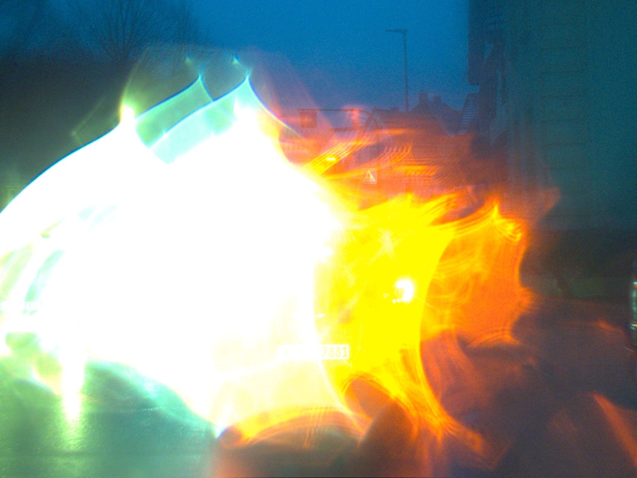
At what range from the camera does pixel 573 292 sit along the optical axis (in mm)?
19495

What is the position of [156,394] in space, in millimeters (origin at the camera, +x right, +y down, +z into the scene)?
(-1139, 1087, 9601)

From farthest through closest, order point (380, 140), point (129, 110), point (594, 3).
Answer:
point (380, 140)
point (129, 110)
point (594, 3)

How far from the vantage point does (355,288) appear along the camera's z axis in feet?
31.8

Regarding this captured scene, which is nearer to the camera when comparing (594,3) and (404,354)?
(404,354)

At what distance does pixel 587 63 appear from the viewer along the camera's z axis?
2143 cm

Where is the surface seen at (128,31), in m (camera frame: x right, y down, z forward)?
(-7.18, -7.79, 51.71)

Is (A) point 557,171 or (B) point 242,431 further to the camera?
(A) point 557,171

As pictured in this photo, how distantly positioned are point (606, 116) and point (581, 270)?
116 inches

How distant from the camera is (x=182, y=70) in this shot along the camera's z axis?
52.9 metres

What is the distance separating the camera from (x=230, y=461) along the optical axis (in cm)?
918

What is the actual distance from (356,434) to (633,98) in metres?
13.1

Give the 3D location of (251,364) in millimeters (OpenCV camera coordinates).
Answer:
(-476, 885, 9673)

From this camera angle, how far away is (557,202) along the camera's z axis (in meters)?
21.9

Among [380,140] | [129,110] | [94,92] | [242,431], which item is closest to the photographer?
[242,431]

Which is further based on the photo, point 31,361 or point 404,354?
point 31,361

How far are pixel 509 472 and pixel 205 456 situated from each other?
2248 millimetres

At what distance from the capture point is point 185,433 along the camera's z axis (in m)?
9.42

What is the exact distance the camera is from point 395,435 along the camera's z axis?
9.51 metres

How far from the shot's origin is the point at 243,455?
9.47 meters

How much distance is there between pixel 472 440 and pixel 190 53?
142 ft

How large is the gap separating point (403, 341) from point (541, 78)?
48.8 ft

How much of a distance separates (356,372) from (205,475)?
131 cm
